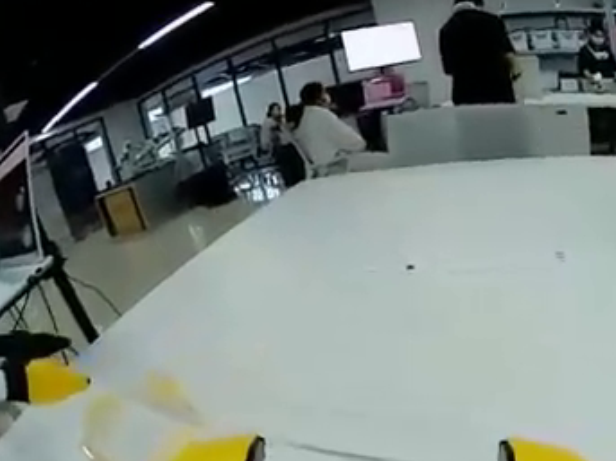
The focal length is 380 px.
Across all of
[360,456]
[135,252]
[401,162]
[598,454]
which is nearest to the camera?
[598,454]

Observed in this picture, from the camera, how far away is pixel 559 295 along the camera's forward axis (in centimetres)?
34.3

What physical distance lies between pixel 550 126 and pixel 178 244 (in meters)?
3.310

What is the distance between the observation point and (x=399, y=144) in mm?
1090

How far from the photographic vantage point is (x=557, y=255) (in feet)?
1.349

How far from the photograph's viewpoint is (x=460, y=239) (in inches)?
20.87

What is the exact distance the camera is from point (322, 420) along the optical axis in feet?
0.984

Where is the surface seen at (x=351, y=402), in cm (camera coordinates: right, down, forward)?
(3.4, 15.3, 31.0)

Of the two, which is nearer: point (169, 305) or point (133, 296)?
point (169, 305)

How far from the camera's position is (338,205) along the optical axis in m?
0.833

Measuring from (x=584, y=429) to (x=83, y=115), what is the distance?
6.809 meters

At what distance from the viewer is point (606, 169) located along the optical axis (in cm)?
62.9

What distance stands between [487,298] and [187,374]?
14.30 inches

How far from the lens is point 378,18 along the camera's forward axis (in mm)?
4346

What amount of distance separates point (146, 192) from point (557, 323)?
15.796 ft

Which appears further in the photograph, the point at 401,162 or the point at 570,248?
the point at 401,162

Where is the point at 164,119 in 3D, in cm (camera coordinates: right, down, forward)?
(-242.4, -183.8, 578.6)

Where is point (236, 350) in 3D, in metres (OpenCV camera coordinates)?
(-0.090, 0.142, 0.436)

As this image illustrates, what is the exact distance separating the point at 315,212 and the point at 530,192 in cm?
45.3

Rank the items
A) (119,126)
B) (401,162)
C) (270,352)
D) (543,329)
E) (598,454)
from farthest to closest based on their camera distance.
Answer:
(119,126) > (401,162) > (270,352) > (543,329) > (598,454)

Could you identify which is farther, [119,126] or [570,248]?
[119,126]

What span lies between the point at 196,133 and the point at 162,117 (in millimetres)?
1245

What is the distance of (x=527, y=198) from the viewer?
0.602m
